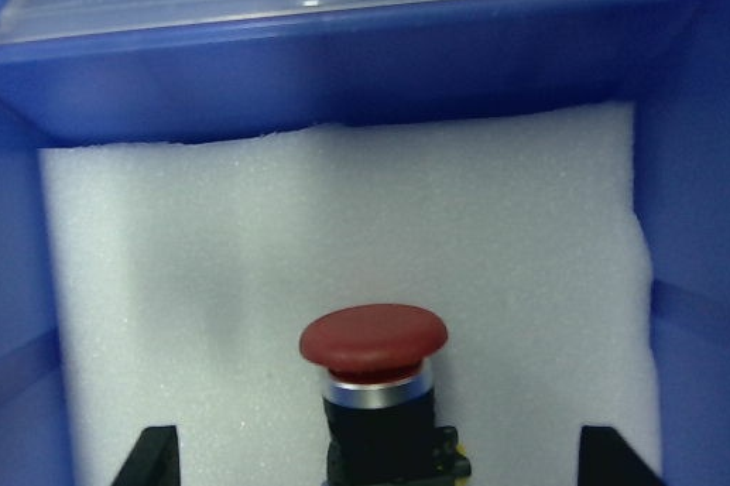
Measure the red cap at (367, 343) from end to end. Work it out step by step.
Physical size ~ 3.6 cm
Endpoints: (300, 343), (444, 343)
Size in the image = 444 - 300 = 144 px
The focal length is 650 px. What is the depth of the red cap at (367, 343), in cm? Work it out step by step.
Distance from the camera = focal length * physical size / size in the image = 650 * 3.6 / 144 = 16.2 cm
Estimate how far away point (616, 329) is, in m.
0.19
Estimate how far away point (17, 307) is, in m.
0.17
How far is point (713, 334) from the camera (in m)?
0.16
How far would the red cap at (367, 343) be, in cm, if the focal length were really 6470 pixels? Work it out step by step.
Distance from the camera = focal length * physical size / size in the image = 6470 * 3.6 / 144 = 161.8 cm
